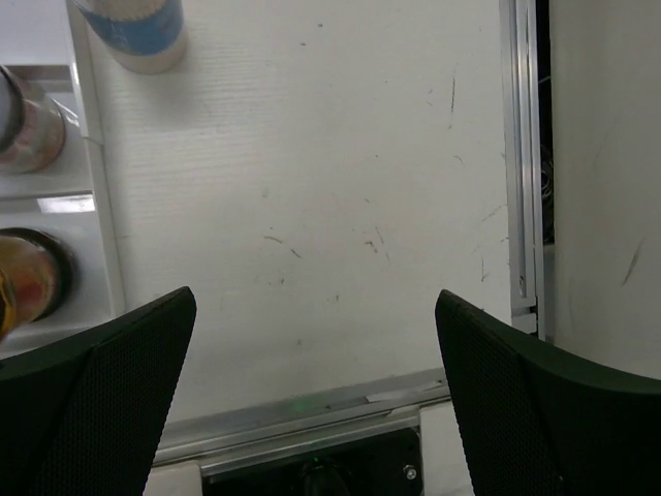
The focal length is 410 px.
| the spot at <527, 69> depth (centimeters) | 41.7 |
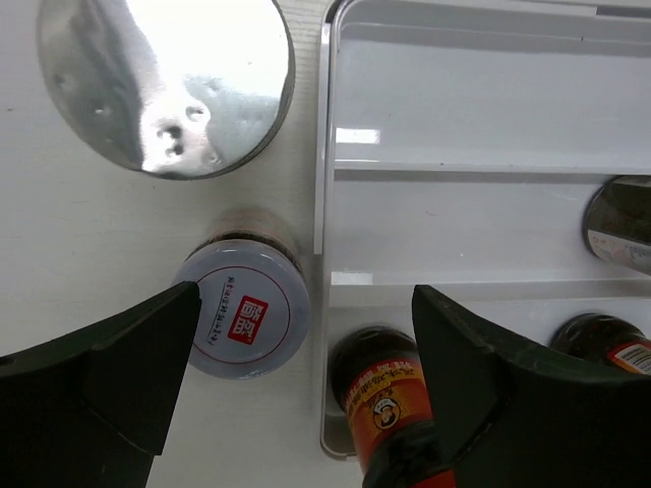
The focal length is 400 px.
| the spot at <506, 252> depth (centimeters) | 27.3 |
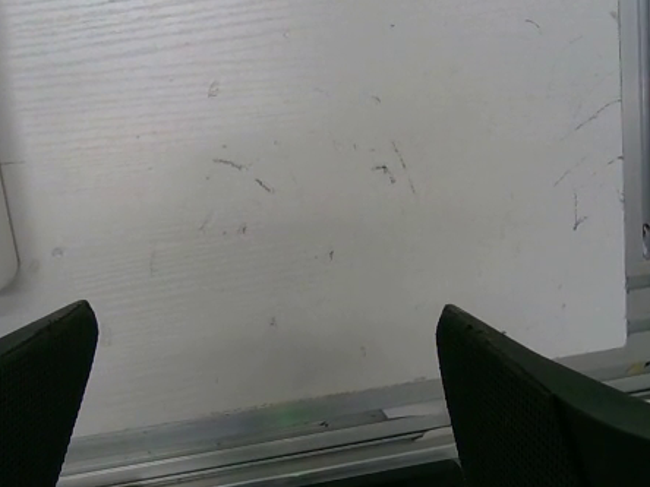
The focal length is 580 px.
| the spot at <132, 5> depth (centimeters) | 28.9 |
